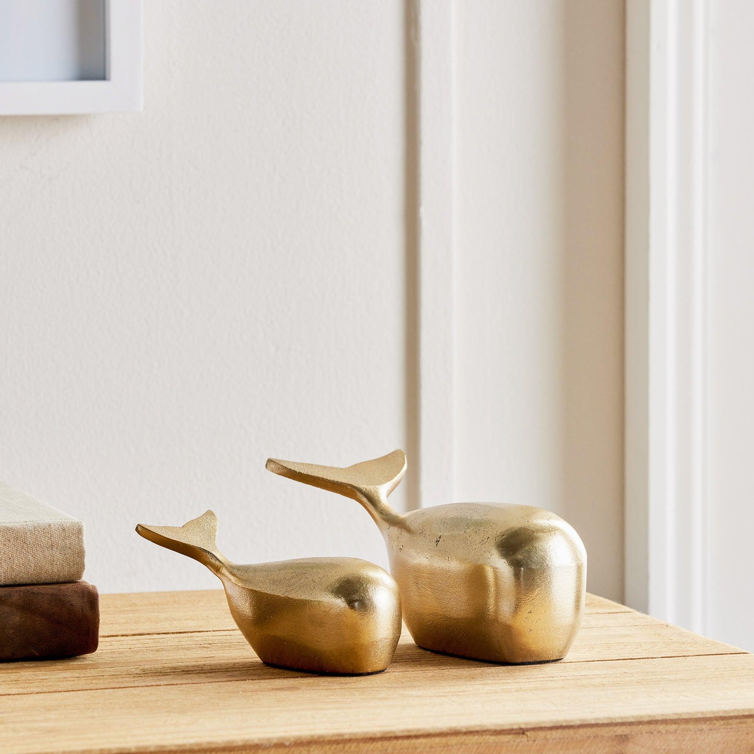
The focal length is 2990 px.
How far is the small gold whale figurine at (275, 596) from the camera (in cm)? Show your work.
Opposite edges: (136, 530), (400, 615)
True span: about 14.8 cm
Apparent span = sqrt((400 - 136)^2 + (615 - 530)^2) = 277 px
Depth = focal length * true span / apparent span = 2990 * 14.8 / 277 = 159.8 cm
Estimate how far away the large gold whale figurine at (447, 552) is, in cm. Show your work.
Opposite edges: (266, 468), (584, 601)
True span: about 18.6 cm
Apparent span = sqrt((584 - 266)^2 + (601 - 468)^2) = 345 px
Depth = focal length * true span / apparent span = 2990 * 18.6 / 345 = 161.2 cm
